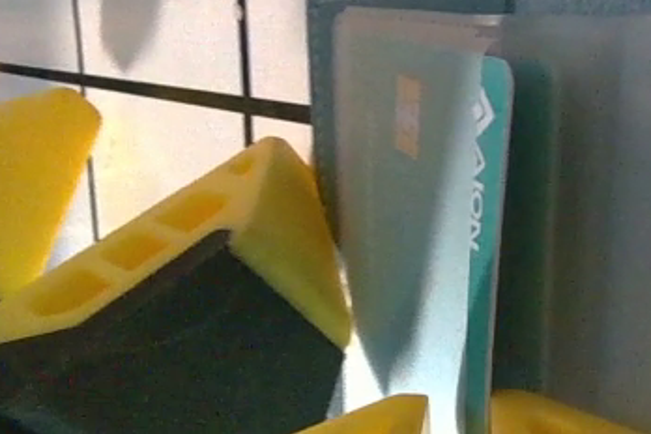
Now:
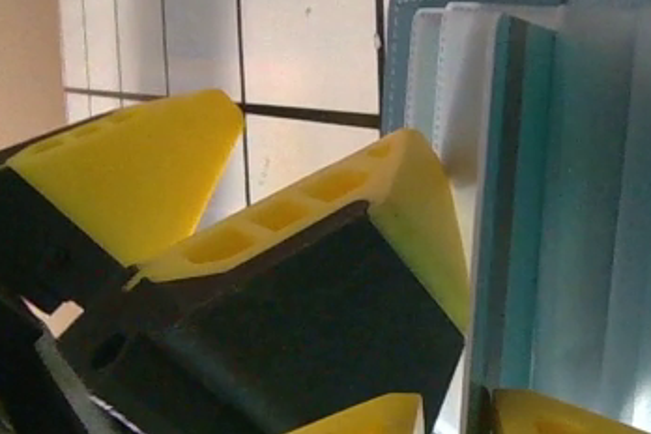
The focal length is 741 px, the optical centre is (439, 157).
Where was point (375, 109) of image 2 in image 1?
[236, 91]
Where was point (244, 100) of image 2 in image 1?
[82, 69]
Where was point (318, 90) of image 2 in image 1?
[169, 63]
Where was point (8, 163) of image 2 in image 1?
out of view
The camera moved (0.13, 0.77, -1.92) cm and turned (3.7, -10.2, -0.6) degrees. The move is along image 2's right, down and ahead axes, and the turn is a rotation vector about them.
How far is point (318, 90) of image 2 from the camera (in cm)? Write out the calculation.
In image 1: (169, 63)
Lens distortion: small
Corrected for the turn = (169, 63) rotated by (-3.7, 10.2, 0.6) degrees = (313, 113)
Shift in y = 113 - 90 = 23 px
Pixels from centre = 113 - 157 = -44 px
Depth = (focal length · move down - pixels from centre · move ahead) / shift = (741 · 0.77 - (-44) · (-1.92)) / 23 = (570.57 - 84.48) / 23 = 486.09 / 23 = 21.1 cm
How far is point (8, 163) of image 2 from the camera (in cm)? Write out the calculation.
In image 1: out of view, so can't triangulate
Estimated depth ≈ 19.4 cm
